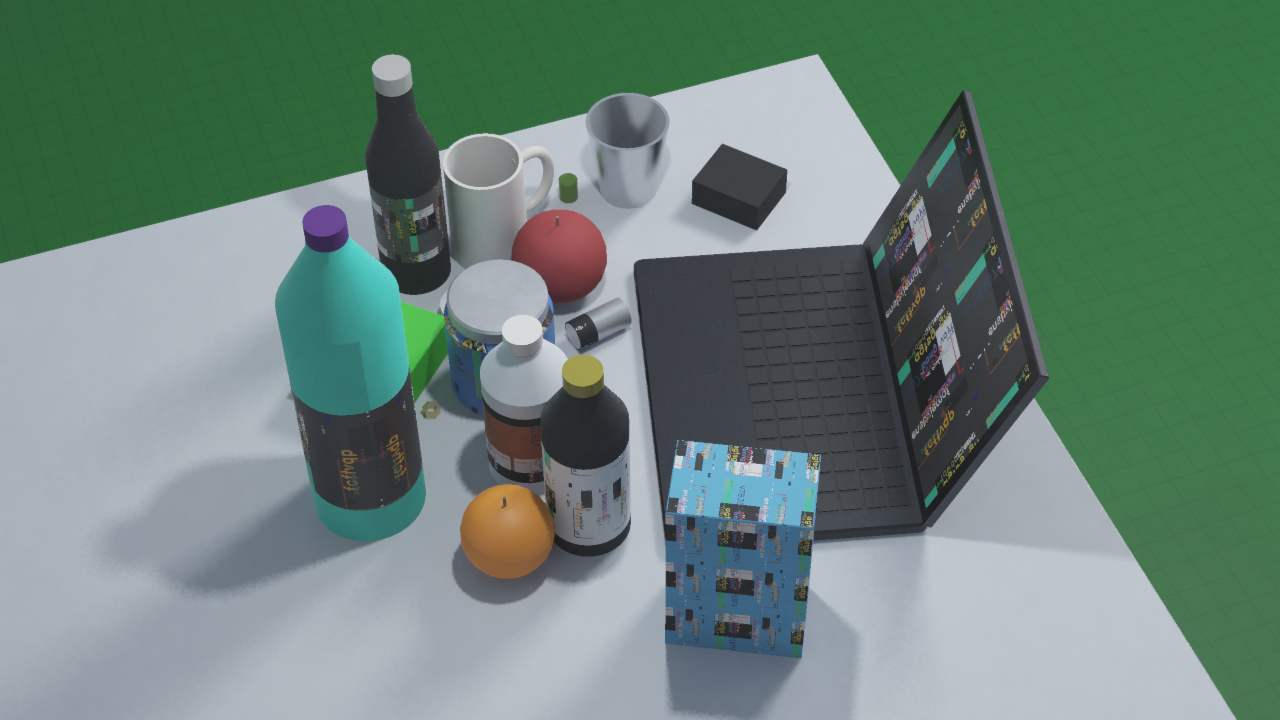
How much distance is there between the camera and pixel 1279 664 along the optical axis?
2.65m

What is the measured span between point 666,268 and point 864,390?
0.21m

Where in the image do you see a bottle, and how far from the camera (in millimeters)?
(586, 461), 1596 millimeters

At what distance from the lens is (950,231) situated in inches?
68.22

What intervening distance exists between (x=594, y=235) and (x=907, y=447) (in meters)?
0.32

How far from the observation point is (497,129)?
10.707 feet

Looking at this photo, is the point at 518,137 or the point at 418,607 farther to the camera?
the point at 518,137

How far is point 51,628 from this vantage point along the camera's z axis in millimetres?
1647

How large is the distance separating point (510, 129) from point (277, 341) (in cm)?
147.3

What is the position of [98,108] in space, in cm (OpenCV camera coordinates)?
(-81.6, -37.9, 329.9)

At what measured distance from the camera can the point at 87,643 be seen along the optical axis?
163.8 cm

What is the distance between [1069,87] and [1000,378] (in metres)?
1.79

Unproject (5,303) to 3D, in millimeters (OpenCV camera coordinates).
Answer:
(-539, -48, 1861)

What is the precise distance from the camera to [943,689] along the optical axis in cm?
160.7

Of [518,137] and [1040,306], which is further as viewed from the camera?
[1040,306]

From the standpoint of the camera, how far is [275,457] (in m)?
1.75

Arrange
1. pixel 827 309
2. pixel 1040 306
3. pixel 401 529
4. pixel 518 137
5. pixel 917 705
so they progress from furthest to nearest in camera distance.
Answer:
pixel 1040 306 > pixel 518 137 > pixel 827 309 > pixel 401 529 > pixel 917 705

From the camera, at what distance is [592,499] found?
5.350ft
